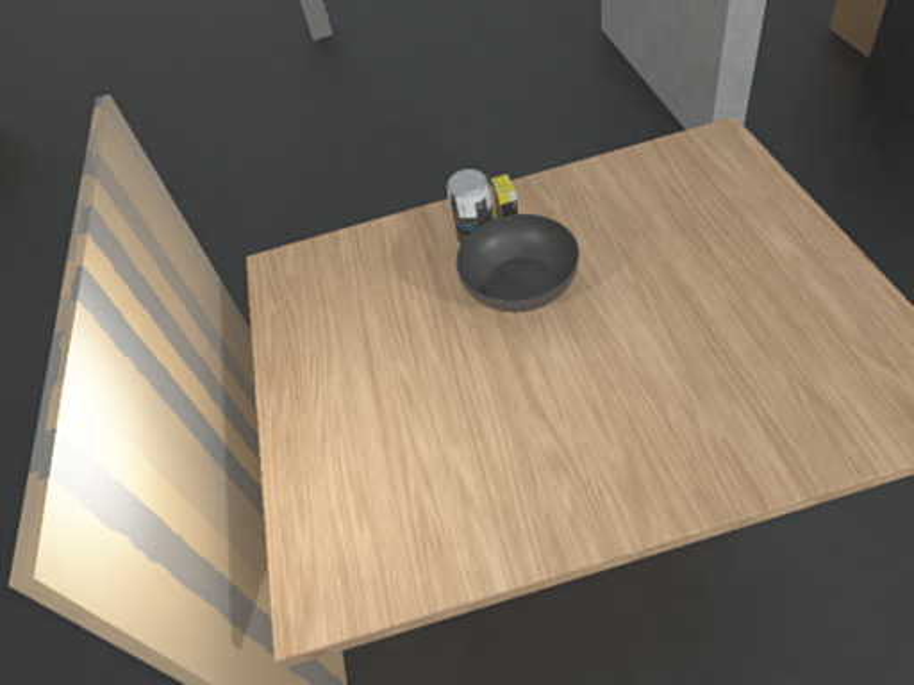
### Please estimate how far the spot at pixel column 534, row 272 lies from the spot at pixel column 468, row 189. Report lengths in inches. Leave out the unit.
6.6

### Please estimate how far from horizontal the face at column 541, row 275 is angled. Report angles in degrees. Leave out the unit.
1

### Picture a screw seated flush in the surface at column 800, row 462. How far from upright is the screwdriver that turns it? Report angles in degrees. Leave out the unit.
0

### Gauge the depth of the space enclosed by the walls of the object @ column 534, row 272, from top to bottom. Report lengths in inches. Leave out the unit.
2.4

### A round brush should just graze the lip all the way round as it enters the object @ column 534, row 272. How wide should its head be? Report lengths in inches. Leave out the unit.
7.3

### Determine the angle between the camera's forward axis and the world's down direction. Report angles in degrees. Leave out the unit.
40

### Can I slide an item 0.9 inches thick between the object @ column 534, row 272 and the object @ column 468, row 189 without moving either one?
no

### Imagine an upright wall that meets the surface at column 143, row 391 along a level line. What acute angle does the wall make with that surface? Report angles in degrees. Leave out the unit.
0

